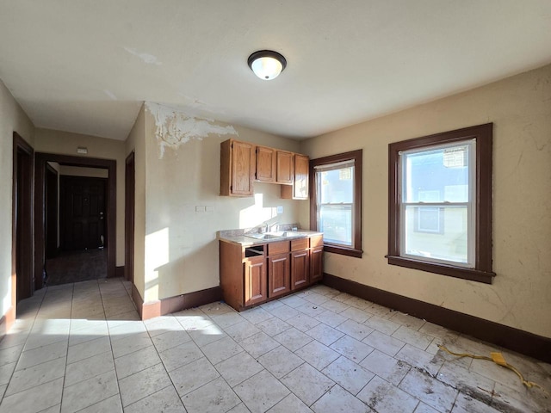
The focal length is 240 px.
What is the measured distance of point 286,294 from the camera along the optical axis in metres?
3.46

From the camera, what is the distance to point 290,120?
11.0ft

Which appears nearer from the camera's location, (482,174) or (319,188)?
(482,174)

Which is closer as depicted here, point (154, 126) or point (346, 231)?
point (154, 126)

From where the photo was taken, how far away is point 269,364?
78.1 inches

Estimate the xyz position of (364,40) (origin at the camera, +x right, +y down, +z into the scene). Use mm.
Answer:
(658, -1224, 1737)

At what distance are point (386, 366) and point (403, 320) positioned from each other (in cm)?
95

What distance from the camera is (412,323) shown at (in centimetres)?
267

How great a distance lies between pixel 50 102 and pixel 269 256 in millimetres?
3213

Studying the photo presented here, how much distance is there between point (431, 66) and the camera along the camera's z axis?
207 centimetres

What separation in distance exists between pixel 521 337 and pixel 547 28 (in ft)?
8.31

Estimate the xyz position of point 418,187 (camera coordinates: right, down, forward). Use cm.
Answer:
(178, -24, 291)

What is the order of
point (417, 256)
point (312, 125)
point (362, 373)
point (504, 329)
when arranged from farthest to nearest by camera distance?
point (312, 125) → point (417, 256) → point (504, 329) → point (362, 373)

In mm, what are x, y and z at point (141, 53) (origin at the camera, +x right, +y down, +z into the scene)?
(-1069, -1220, 1878)

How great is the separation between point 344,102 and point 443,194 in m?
1.56

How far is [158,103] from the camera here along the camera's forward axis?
2.83 meters

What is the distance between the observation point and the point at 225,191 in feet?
10.7

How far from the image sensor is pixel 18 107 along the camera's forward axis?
281 cm

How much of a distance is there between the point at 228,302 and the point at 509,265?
3105 mm

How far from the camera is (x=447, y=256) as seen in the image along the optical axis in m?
2.67

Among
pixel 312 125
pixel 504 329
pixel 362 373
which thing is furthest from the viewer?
pixel 312 125

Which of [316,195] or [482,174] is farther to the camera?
[316,195]

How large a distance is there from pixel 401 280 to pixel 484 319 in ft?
2.70
